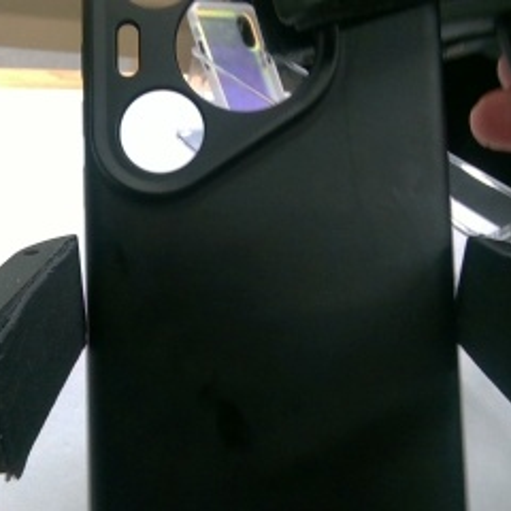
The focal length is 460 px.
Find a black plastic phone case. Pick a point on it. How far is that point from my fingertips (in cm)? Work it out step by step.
Where the fingertips would meet: pixel (262, 263), depth ≈ 11.2 cm
Black plastic phone case: pixel (275, 392), depth ≈ 8.5 cm
Forward = object depth − fingertip depth = 8.5 − 11.2 = -2.7 cm
Right of the fingertips ≈ 0.0 cm
Down from the fingertips ≈ 2.3 cm
Total distance = √(forward² + right² + down²) = √((-2.7)² + 0.0² + 2.3²) = 3.5 cm
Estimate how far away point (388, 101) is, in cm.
9.4
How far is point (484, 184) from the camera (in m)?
0.312
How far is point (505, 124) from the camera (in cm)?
13.6
